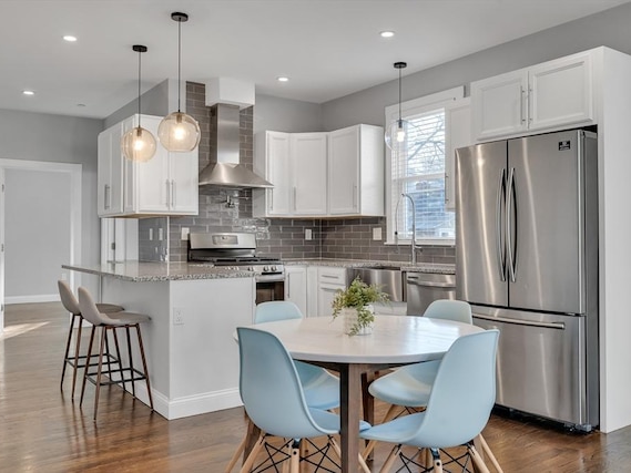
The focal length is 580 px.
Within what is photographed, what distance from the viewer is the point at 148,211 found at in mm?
5404

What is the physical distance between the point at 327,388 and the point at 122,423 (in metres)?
1.66

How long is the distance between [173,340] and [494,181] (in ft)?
7.77

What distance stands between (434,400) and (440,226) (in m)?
3.38

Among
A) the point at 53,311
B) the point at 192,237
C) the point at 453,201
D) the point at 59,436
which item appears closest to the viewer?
the point at 59,436

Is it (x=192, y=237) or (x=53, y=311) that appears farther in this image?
(x=53, y=311)

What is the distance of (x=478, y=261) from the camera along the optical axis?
3904 millimetres

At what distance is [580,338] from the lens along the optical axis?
3.38 meters

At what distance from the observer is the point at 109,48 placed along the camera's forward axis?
485 cm

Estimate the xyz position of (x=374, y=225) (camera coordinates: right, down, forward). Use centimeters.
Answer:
(62, -12, 609)

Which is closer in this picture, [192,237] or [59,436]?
[59,436]

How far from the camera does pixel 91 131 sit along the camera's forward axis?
7.76 meters

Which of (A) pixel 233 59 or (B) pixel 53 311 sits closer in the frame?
(A) pixel 233 59

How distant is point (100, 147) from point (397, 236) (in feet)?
11.1

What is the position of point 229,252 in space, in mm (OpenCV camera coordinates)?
(-906, 163, 6070)

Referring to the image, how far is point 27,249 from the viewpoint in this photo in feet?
35.2

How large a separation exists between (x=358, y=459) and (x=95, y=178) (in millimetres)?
6591

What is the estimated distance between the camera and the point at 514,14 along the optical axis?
4.10 m

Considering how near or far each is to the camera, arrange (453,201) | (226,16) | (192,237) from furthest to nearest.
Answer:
1. (192,237)
2. (453,201)
3. (226,16)

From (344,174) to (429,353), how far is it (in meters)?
3.95

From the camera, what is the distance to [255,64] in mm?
5340

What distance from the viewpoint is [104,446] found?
3.25 m

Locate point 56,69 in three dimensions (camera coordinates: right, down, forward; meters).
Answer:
(-2.45, -1.58, 5.51)
